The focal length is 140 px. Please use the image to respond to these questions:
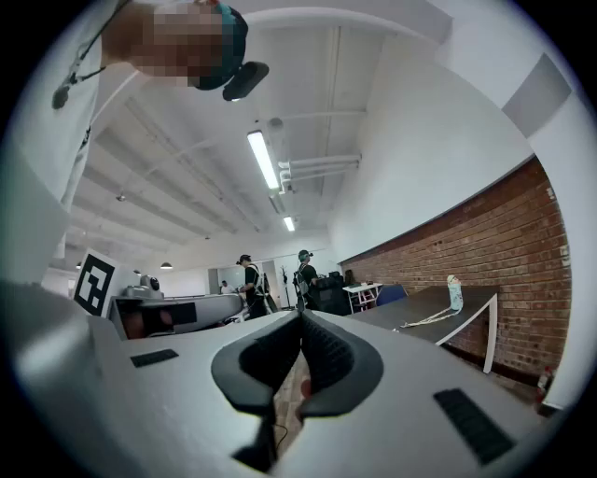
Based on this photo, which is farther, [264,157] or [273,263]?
[273,263]

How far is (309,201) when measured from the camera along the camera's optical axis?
4.168 m

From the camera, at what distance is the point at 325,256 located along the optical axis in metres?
5.982

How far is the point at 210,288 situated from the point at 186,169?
561.5 centimetres

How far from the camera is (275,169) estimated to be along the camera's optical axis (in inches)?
97.50

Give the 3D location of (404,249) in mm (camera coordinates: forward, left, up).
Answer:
(1814, -1533, -107)

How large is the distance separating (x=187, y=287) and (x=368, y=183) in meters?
8.350

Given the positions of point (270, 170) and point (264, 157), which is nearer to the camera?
point (264, 157)

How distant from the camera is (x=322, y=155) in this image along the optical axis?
8.375 ft

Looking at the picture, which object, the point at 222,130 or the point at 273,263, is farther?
the point at 273,263

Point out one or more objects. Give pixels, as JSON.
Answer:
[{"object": "dark tabletop", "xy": [438, 309]}]

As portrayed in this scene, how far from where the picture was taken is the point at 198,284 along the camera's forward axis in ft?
19.040

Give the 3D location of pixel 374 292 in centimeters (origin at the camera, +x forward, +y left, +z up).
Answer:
(266.7, -154.2, -105.2)

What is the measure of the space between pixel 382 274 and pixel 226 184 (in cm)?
419.4

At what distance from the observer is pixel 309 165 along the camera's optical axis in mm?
2310

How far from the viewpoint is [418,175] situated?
1.137 m

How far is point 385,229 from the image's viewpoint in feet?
6.540

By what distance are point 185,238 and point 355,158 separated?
26.043 ft
